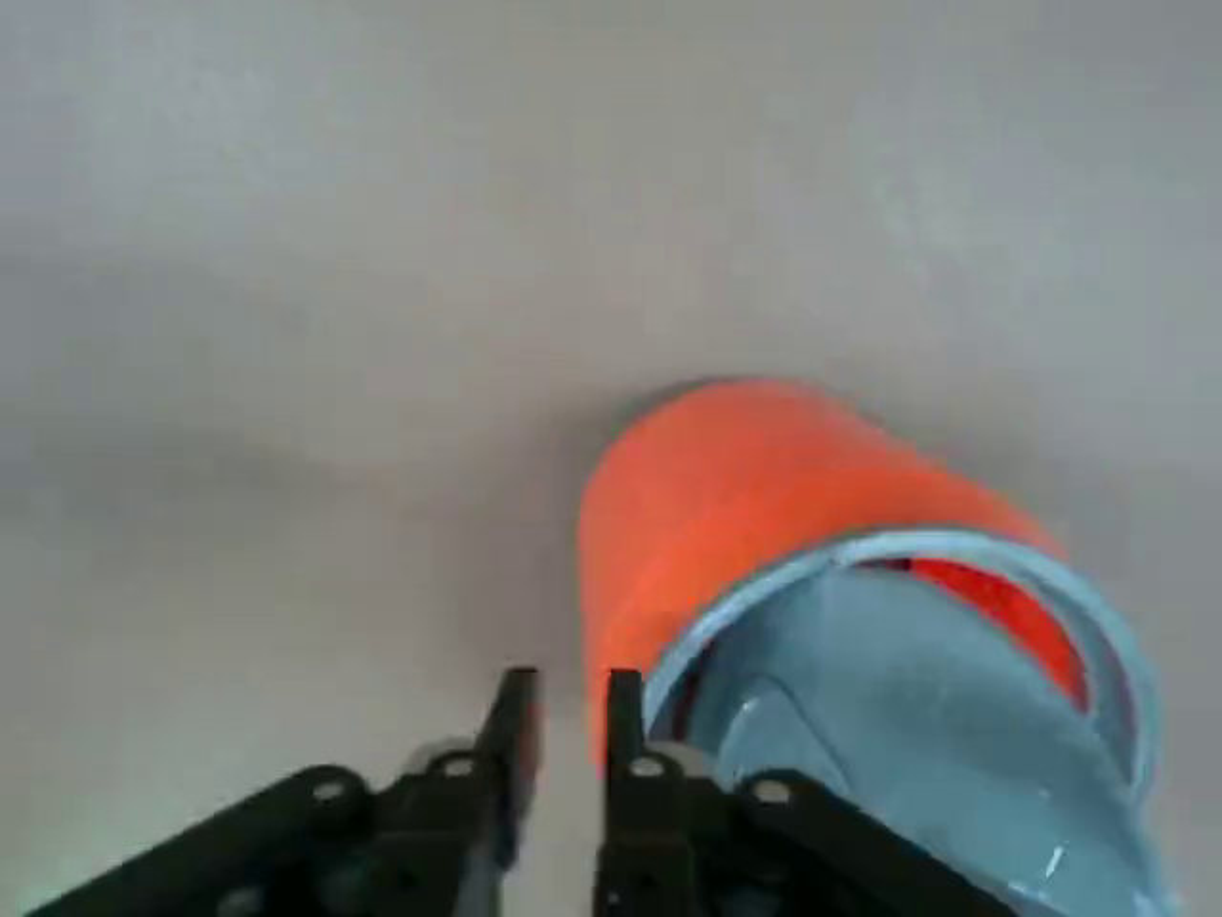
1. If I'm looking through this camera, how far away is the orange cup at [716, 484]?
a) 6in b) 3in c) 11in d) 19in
c)
